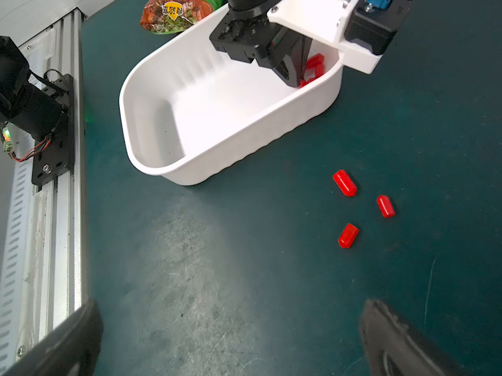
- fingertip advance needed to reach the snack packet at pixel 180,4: 40.6 centimetres
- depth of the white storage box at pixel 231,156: 29.6 centimetres
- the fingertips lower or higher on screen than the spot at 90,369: higher
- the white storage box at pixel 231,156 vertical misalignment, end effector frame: 3.6 centimetres down
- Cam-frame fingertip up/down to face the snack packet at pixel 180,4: up
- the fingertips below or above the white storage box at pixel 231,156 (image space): below
